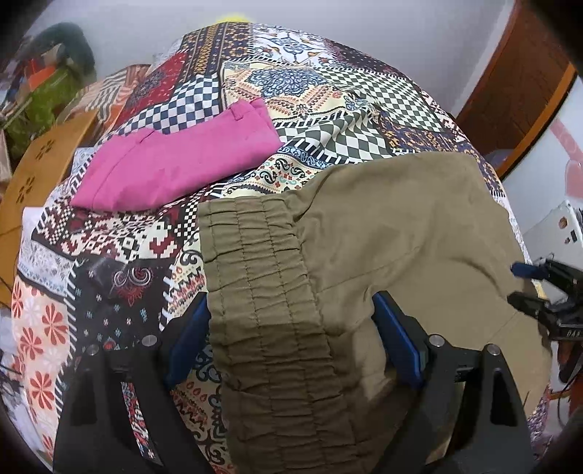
* **3D distance between the point at x=120, y=216 and the bedspread at x=328, y=84 (cm):** 32.3
* **folded pink garment (x, y):** x=175, y=164
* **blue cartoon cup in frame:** Nope
* **gathered elastic waistband (x, y):** x=262, y=284
* **distance from camera to the point at x=450, y=114 (cm):** 165.3
